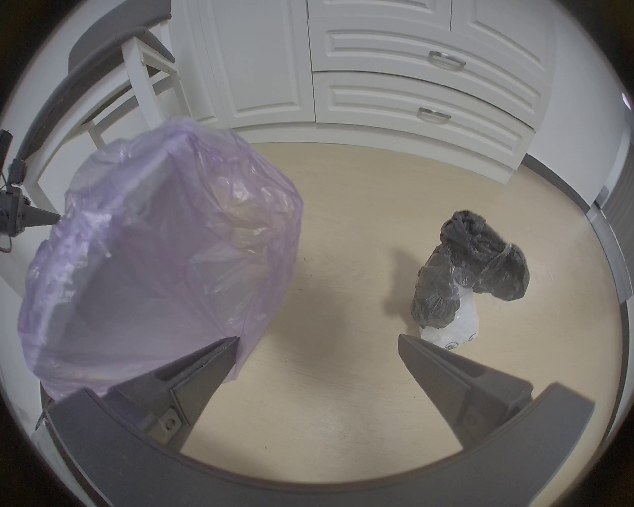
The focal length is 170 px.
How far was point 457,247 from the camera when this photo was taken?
14.3 centimetres

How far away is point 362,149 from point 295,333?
0.626 metres

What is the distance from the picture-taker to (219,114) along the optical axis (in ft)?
1.798

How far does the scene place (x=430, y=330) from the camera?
175 mm

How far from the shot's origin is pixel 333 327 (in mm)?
234

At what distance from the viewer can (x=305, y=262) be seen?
0.298m

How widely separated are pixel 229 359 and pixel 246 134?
2.791 feet

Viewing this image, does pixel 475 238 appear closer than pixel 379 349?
Yes

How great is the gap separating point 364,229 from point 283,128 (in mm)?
568

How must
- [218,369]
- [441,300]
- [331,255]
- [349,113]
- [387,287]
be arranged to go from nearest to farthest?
[218,369]
[441,300]
[387,287]
[331,255]
[349,113]

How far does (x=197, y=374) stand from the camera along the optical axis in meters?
0.050

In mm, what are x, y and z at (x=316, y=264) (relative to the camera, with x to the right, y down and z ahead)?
(-1, 18, 295)

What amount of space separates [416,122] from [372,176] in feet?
0.901

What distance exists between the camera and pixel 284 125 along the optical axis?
0.575m

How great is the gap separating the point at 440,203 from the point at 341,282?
344mm

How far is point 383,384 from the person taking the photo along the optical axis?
0.184 meters

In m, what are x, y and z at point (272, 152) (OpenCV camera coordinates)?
(-0.172, -0.387, 0.584)

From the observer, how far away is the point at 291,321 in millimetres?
243

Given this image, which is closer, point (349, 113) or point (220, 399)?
point (220, 399)

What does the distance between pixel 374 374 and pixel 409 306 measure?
114mm

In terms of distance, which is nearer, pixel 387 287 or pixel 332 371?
pixel 332 371

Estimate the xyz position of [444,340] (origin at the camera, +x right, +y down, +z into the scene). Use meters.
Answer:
(0.158, 0.108, 0.169)

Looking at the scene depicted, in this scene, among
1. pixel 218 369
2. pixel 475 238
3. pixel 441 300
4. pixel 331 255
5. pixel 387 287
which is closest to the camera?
pixel 218 369
